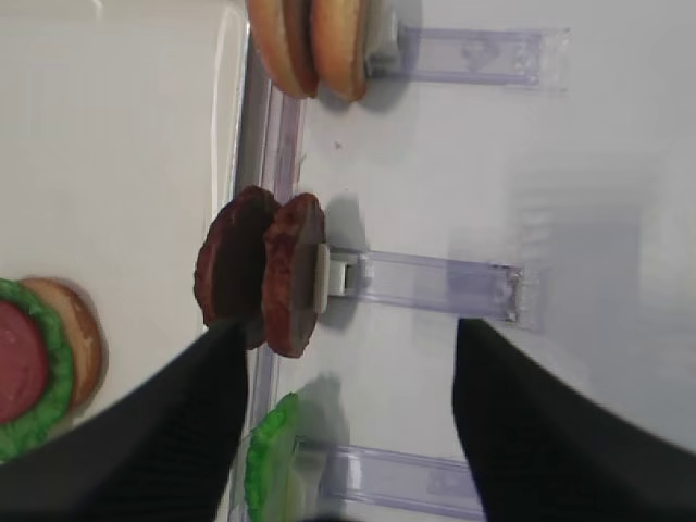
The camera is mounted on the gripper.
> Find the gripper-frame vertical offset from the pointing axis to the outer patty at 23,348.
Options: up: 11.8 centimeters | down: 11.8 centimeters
down: 11.8 centimeters
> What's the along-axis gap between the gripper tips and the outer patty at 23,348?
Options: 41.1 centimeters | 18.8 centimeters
18.8 centimeters
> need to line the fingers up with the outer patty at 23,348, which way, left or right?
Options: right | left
left
